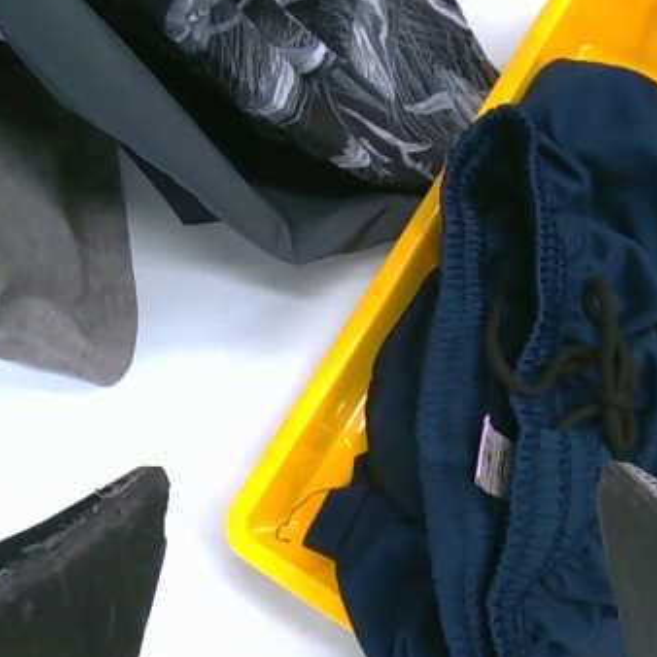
Looking at this frame, how far are the fingertips from the white label near (494, 461)? (in mm) No need to be exact.
=> 194 millimetres
